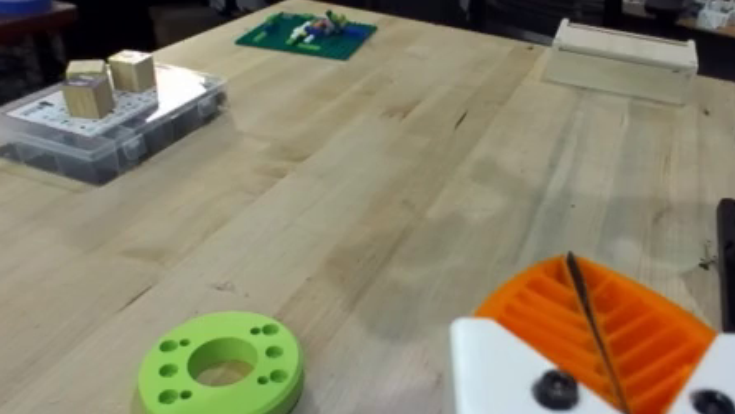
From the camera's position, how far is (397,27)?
0.98 metres

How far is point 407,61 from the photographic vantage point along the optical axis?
842mm

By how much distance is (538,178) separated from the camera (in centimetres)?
57.8

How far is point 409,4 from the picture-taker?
1.99 metres

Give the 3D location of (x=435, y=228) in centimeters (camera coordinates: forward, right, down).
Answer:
(49.8, 5.8, 1.8)

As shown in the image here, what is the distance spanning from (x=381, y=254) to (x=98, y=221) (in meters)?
0.22

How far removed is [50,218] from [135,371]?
194mm

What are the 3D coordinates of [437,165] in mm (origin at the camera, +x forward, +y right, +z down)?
(590, 70, -40)

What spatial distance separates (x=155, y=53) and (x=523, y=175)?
1.689 ft

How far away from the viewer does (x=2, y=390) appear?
351mm

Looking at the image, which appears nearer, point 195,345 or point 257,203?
point 195,345

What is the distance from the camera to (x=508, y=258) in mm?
467

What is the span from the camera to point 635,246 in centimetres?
48.5

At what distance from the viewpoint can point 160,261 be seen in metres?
0.45

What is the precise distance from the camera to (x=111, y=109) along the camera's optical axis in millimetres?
583

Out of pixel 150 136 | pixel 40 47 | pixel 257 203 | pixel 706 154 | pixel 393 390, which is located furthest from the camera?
pixel 40 47

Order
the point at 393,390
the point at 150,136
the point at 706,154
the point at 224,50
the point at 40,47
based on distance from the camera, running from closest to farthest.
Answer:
the point at 393,390
the point at 150,136
the point at 706,154
the point at 224,50
the point at 40,47

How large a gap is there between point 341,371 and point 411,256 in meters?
0.13

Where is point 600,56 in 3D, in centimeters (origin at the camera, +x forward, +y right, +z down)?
(75.7, 29.9, -19.2)

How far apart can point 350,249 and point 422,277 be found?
6.4cm

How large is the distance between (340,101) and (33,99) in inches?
11.90

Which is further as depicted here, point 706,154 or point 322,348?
point 706,154

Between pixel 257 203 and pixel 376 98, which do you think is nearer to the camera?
pixel 257 203
